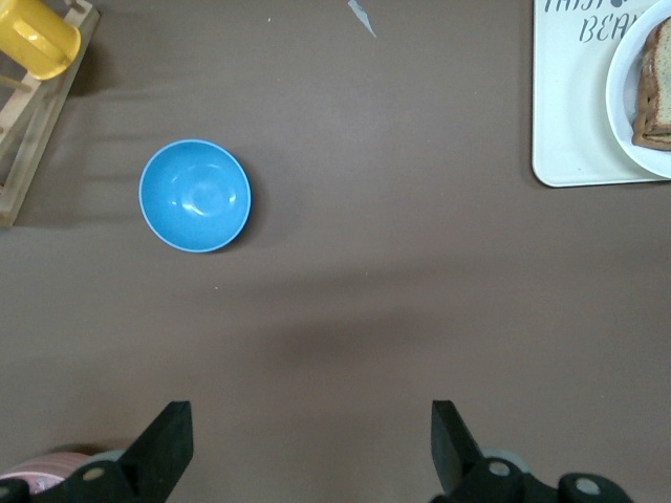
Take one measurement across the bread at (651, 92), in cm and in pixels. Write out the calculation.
Physical size ≈ 13.6 cm
Edge pixels: (651, 31), (651, 148)
Size in pixels = 148 − 31 = 117 px
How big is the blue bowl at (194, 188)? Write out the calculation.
Physical size ≈ 13.2 cm
Edge pixels: (154, 155), (235, 236)
Size in pixels = √((235 − 154)² + (236 − 155)²) = 115 px
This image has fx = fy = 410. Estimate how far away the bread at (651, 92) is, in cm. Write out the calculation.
Depth = focal length × physical size ÷ size in pixels = 410 × 13.6 ÷ 117 = 47.7 cm
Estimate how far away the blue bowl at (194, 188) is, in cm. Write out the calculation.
Depth = focal length × physical size ÷ size in pixels = 410 × 13.2 ÷ 115 = 47.1 cm
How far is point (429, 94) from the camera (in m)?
0.513
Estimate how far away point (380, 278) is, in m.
0.547
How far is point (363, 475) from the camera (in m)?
0.588
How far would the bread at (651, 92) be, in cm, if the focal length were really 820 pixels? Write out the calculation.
Depth = focal length × physical size ÷ size in pixels = 820 × 13.6 ÷ 117 = 95.3 cm
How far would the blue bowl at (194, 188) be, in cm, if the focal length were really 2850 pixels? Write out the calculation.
Depth = focal length × physical size ÷ size in pixels = 2850 × 13.2 ÷ 115 = 327.1 cm
